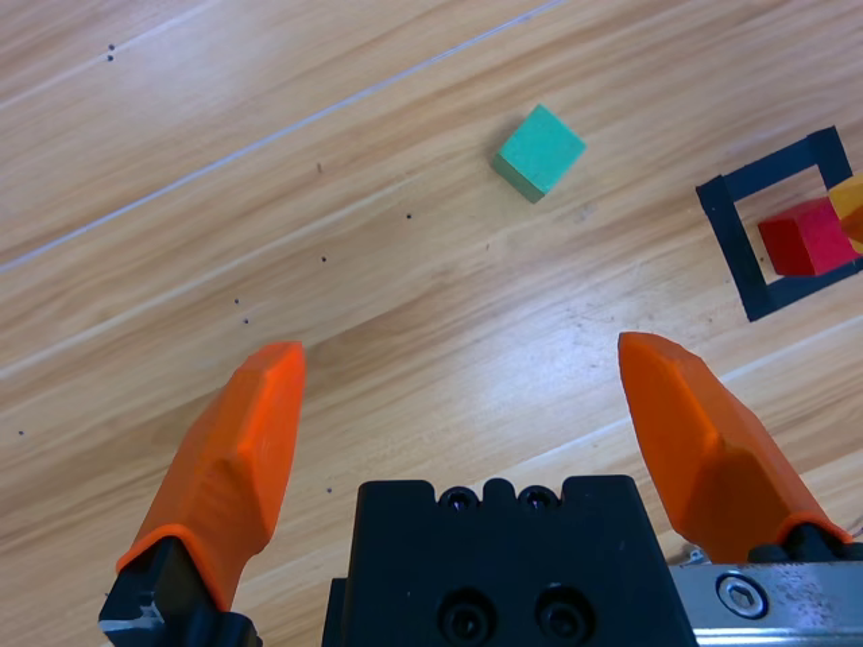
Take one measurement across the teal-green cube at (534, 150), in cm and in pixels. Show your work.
Real size ≈ 4.0 cm
Edge pixels: (514, 132), (562, 175)
Size in pixels = sqrt((562 - 514)^2 + (175 - 132)^2) = 64 px
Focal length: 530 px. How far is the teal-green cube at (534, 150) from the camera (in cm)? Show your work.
Distance = focal length * real size / size in pixels = 530 * 4.0 / 64 = 33.1 cm
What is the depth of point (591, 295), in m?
0.373
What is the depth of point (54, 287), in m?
0.377
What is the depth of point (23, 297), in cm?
37.8
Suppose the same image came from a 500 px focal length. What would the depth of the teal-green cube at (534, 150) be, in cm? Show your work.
Distance = focal length * real size / size in pixels = 500 * 4.0 / 64 = 31.2 cm
